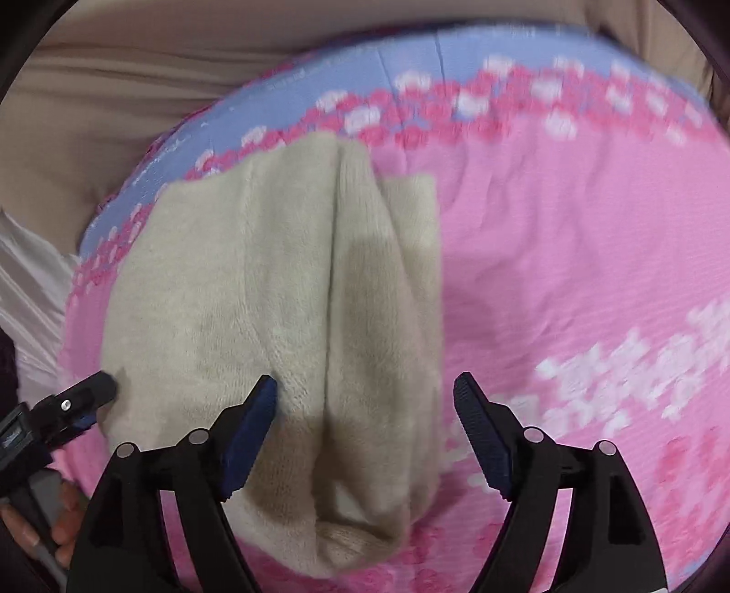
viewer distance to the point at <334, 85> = 27 centimetres
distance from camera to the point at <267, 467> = 10 centimetres
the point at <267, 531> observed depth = 9 centimetres
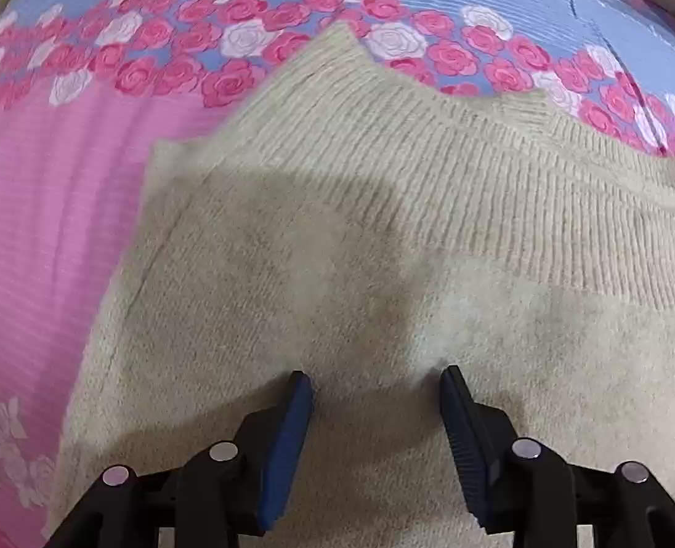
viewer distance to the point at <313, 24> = 18 centimetres
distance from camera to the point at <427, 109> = 15 centimetres
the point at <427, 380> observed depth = 12 centimetres
